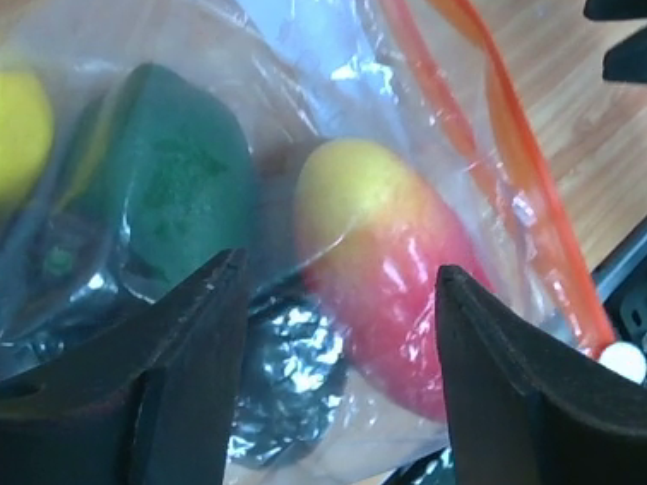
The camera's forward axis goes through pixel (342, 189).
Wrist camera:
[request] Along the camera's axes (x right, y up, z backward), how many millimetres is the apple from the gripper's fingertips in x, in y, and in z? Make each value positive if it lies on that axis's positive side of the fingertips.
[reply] 11, 6, -53
